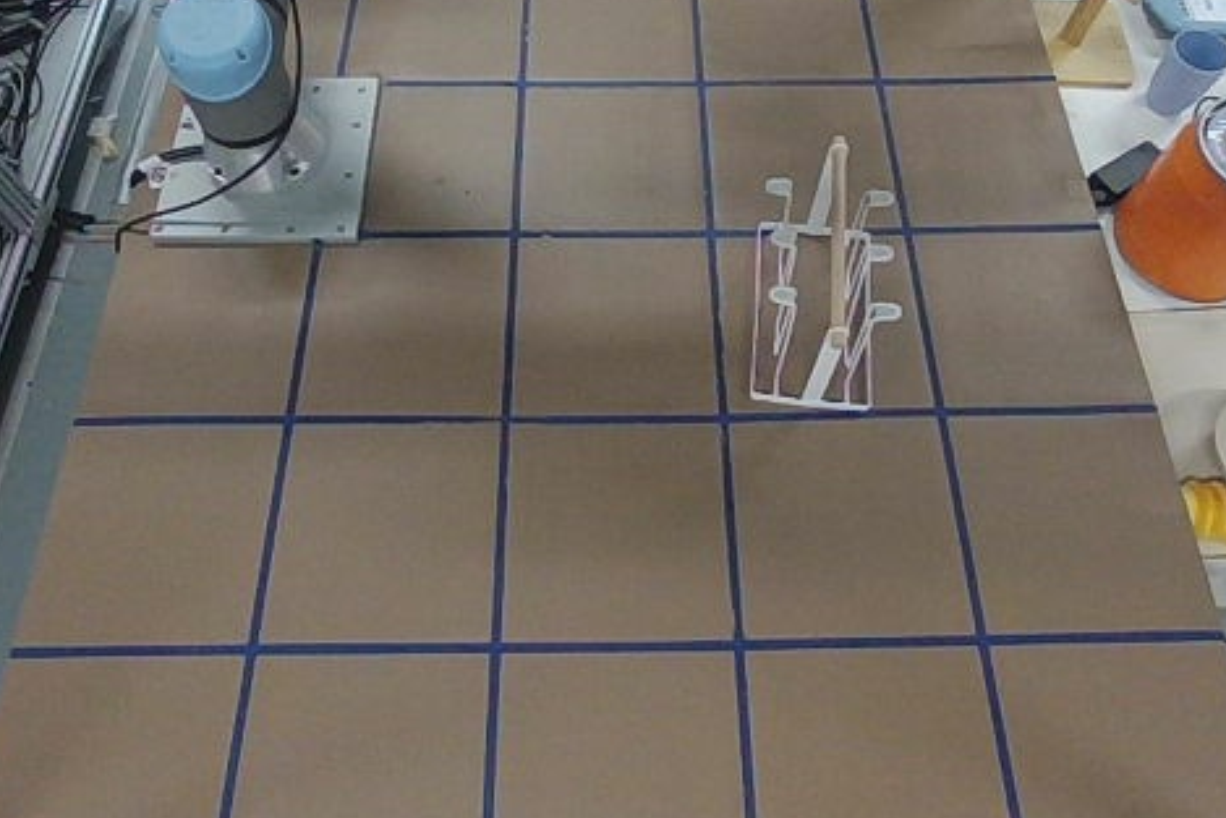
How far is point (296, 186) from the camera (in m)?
1.19
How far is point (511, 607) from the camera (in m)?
0.96
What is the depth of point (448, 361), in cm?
109.4
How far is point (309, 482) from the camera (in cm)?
102.9
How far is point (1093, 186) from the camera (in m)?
1.24
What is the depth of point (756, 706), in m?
0.91
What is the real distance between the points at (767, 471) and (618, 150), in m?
0.46
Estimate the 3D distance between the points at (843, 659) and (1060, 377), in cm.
40.7
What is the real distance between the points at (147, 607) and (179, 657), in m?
0.06
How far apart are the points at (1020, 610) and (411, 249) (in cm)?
77.5
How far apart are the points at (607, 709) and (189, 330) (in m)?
0.63
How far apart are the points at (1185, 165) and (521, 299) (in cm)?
77.6
